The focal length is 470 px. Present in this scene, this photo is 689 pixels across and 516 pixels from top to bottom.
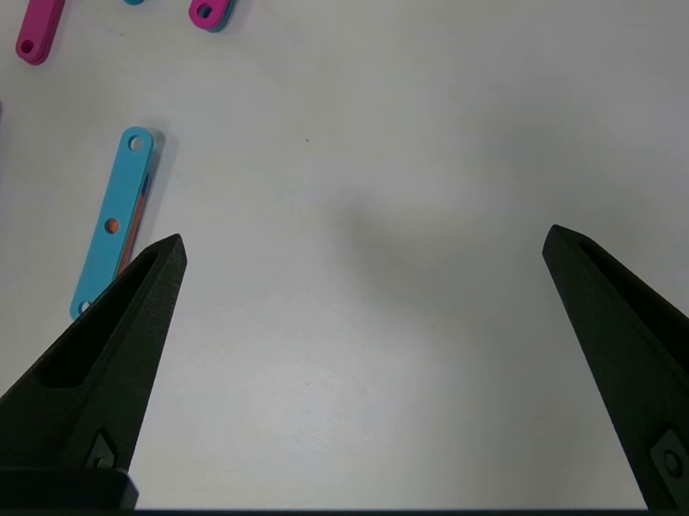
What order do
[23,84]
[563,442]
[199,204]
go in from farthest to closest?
[23,84] > [199,204] > [563,442]

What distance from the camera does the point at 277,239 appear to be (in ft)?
0.867

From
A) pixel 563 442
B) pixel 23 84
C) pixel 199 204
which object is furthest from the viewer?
pixel 23 84

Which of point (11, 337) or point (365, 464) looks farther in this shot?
point (11, 337)

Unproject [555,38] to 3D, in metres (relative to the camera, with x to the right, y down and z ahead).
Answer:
(0.114, -0.119, 0.256)

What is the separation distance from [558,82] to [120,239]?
258 millimetres

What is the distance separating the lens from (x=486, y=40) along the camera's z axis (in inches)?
10.24

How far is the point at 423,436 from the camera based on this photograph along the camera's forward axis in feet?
0.805

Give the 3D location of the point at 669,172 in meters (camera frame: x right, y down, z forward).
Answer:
(0.167, -0.044, 0.244)

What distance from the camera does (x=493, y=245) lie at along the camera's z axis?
251mm

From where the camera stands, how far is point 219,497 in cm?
25.5

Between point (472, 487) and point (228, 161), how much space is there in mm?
222

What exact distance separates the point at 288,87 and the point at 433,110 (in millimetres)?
84

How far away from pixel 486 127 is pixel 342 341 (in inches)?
5.52

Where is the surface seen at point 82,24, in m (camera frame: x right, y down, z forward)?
(-0.166, -0.148, 0.290)

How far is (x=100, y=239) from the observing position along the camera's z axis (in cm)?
26.4

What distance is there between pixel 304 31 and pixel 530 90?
0.431ft

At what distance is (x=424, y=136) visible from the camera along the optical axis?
10.22 inches

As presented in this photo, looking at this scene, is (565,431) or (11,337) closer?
(565,431)

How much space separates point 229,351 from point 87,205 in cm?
12.7

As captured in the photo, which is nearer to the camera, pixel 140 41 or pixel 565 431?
pixel 565 431

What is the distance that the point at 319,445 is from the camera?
251mm

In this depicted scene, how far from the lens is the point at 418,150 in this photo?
25.9 centimetres
